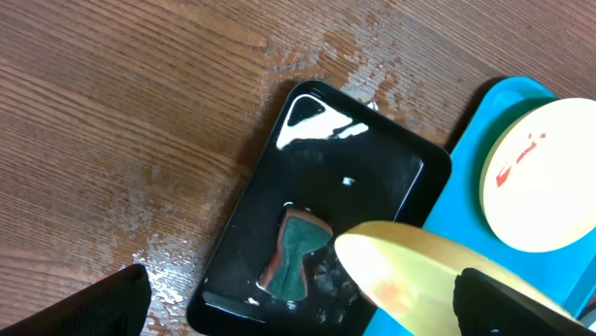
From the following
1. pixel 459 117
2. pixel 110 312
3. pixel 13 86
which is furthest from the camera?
pixel 459 117

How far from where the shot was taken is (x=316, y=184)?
0.339 metres

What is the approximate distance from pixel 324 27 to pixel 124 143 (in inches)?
8.85

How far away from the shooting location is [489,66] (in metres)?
0.351

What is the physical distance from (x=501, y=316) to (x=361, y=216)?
28.4cm

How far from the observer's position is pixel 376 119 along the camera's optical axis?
330 millimetres

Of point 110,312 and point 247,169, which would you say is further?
point 247,169

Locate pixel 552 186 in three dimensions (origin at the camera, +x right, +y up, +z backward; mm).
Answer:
(321, -24, -388)

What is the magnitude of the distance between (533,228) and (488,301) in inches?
16.11

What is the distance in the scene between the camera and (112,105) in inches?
11.62

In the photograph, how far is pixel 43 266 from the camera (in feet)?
1.021

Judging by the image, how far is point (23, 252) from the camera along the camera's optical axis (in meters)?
0.306

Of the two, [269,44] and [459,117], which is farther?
[459,117]

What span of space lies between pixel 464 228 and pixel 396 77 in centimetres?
20.3

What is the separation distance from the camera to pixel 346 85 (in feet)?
1.077

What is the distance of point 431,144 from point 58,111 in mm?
365

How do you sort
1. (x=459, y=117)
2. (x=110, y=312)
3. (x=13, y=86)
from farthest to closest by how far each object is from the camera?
(x=459, y=117) > (x=13, y=86) > (x=110, y=312)

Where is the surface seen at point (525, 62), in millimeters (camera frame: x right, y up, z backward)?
(263, 122, -357)

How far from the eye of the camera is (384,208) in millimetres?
358

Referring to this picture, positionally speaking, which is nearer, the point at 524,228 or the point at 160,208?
the point at 160,208

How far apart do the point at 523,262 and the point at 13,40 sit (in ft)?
1.990

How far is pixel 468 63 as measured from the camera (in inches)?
13.62

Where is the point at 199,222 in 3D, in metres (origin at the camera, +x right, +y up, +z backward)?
(-0.102, -0.057, -0.329)
